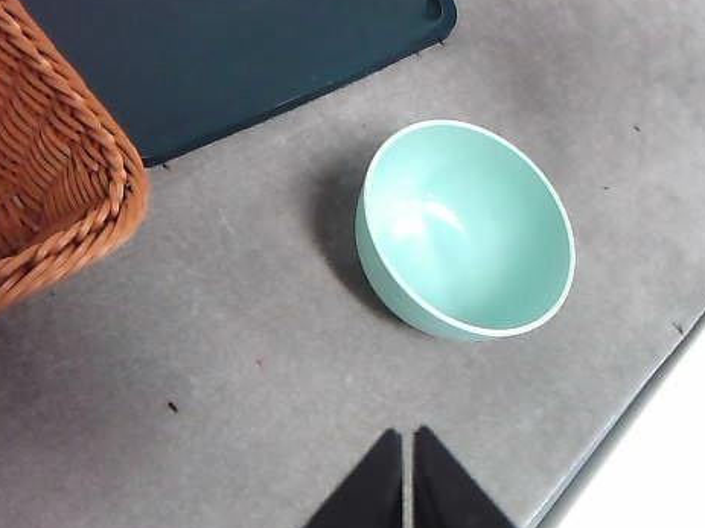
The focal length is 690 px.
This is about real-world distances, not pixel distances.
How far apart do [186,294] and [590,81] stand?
0.35 meters

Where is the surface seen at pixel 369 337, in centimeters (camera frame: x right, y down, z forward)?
(0.9, 3.8, 36.0)

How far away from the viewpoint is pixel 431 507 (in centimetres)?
9.2

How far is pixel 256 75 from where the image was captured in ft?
1.31

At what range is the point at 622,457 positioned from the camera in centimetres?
38.6

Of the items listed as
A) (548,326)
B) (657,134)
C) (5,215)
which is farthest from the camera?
(657,134)

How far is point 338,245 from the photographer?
376 mm

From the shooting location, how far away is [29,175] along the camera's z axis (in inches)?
12.11

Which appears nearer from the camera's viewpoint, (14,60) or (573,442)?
(14,60)

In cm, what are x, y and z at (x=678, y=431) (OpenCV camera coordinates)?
(19.9, 10.3, 40.8)

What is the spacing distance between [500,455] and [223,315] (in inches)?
6.31

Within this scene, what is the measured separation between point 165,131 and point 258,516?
193mm

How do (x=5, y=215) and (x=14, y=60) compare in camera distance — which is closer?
(x=14, y=60)

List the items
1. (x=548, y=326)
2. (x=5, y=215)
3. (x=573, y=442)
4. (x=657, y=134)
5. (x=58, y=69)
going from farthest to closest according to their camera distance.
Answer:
1. (x=657, y=134)
2. (x=548, y=326)
3. (x=573, y=442)
4. (x=5, y=215)
5. (x=58, y=69)

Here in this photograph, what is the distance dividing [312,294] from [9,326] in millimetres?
134

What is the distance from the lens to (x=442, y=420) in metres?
0.35

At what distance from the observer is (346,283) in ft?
1.21

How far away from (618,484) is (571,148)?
0.23 meters

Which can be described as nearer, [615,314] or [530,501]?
[530,501]

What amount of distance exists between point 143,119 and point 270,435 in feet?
0.56

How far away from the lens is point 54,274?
25.6cm

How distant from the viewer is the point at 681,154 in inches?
20.54

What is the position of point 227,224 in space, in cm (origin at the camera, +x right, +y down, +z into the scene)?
(-6.3, -2.0, 35.7)
